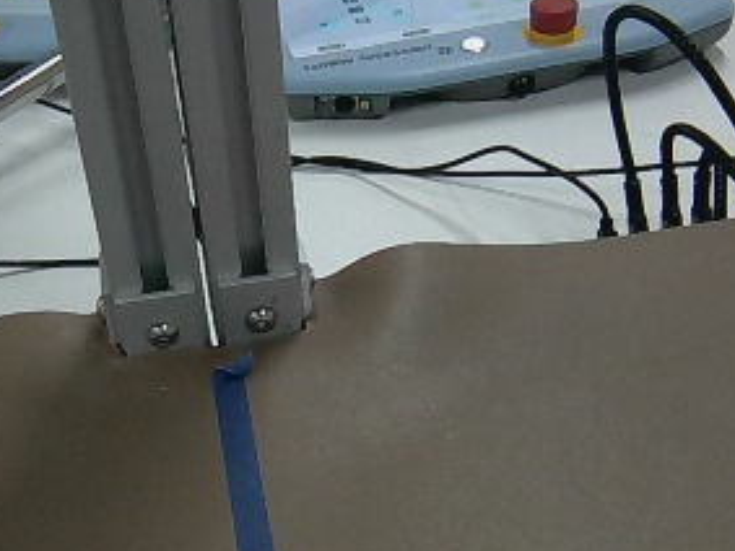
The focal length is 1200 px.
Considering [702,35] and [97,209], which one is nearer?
[97,209]

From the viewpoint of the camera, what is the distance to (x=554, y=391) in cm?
38.1

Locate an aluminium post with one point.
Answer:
[224, 61]

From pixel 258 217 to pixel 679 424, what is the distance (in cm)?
14.5

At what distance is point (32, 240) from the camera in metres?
0.656

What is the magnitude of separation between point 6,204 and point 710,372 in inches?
17.39

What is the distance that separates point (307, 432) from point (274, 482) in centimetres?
2.3

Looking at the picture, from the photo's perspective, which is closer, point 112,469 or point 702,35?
point 112,469

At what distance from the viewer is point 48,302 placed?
2.010 ft

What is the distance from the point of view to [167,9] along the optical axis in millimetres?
340

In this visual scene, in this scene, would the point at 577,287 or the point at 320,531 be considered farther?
the point at 577,287

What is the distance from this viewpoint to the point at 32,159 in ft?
2.376

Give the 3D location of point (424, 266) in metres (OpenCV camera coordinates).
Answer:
(0.020, -0.003, 0.435)

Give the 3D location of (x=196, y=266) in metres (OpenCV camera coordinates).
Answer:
(-0.055, -0.003, 0.385)

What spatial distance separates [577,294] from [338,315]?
3.29 inches

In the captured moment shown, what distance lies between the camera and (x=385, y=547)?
0.330m

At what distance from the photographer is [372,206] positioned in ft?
2.198

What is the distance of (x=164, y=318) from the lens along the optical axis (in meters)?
0.390
